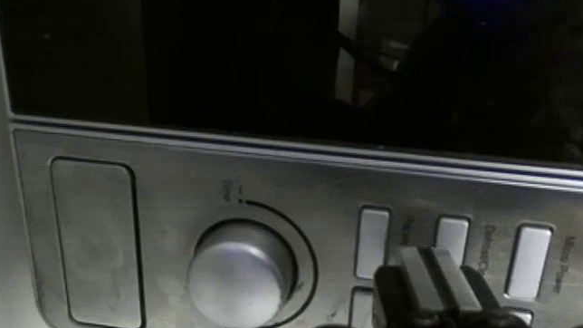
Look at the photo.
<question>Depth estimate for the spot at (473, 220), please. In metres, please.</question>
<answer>0.181</answer>
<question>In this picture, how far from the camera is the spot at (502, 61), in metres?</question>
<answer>0.167</answer>
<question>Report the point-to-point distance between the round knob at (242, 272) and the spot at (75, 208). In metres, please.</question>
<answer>0.062</answer>
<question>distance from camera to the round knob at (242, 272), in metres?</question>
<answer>0.193</answer>
